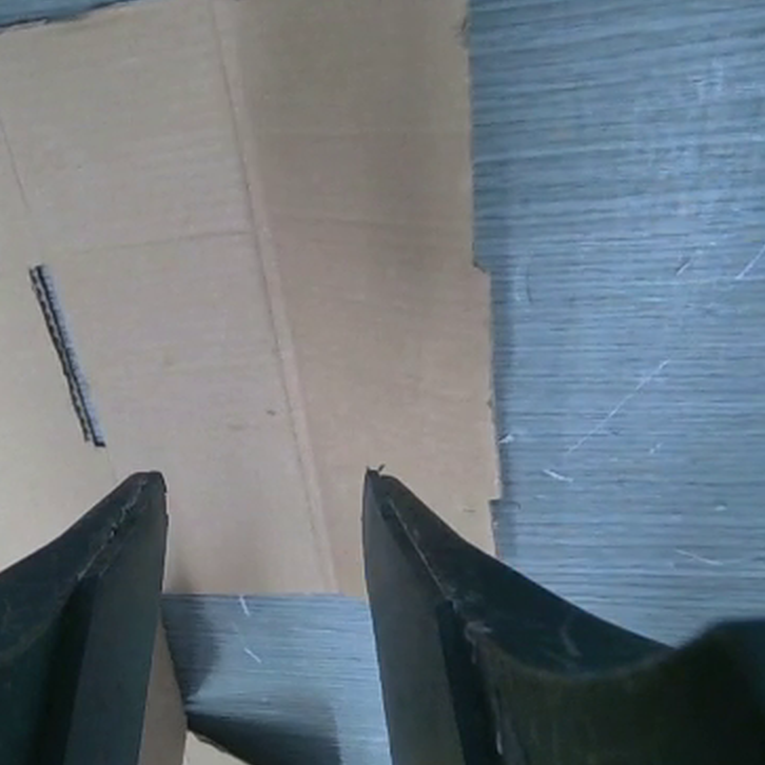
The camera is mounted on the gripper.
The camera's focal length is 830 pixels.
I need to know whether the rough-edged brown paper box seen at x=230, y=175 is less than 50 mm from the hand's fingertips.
Nope.
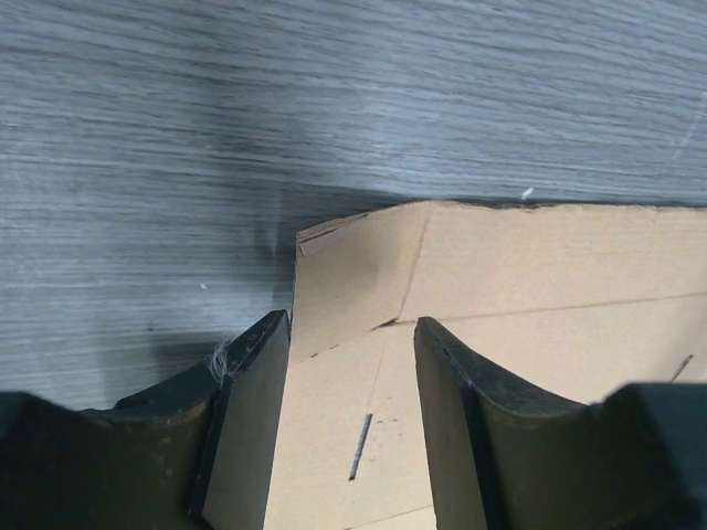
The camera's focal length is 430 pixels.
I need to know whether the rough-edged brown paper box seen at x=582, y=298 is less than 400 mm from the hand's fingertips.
Yep.
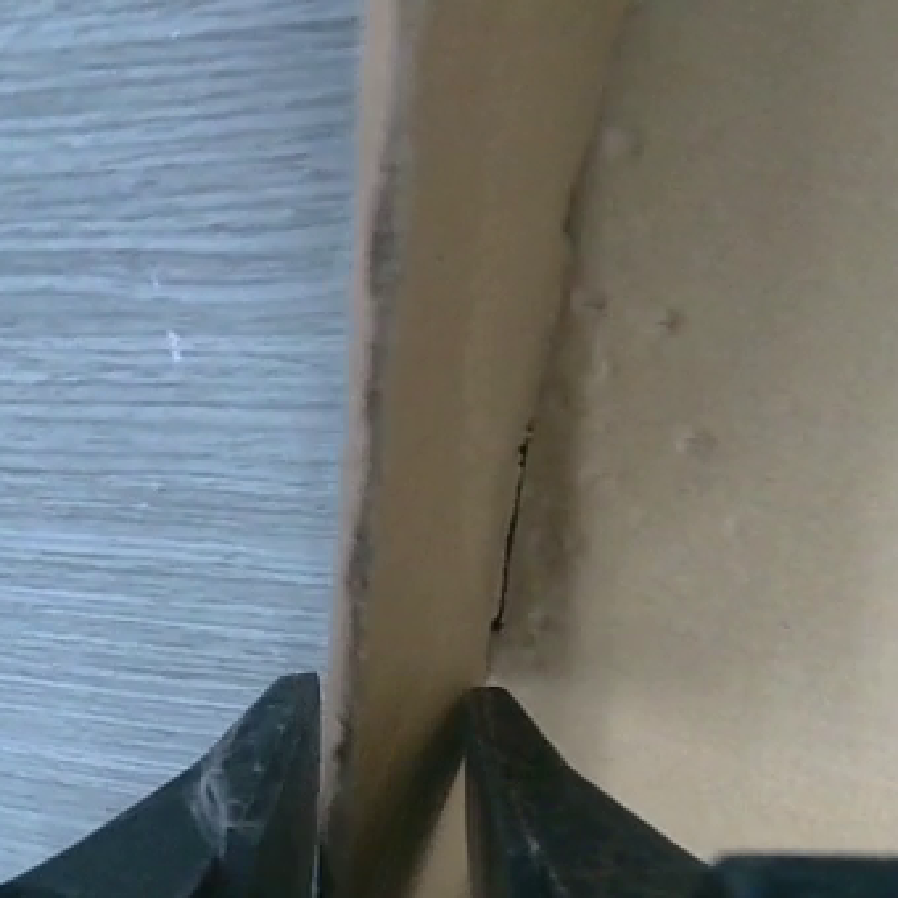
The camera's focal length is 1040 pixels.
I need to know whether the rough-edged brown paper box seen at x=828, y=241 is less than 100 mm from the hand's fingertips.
Yep.
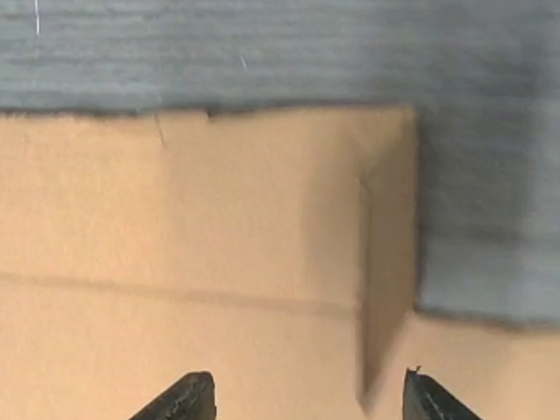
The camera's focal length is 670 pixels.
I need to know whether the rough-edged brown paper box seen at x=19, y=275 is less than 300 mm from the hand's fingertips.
Yep.
